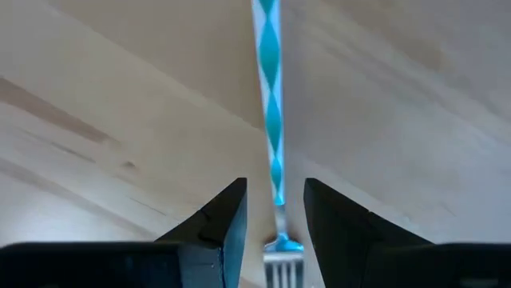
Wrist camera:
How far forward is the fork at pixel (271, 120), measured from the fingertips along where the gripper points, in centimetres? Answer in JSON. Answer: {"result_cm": 2.5}
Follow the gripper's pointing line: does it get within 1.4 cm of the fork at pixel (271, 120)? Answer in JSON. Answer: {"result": false}
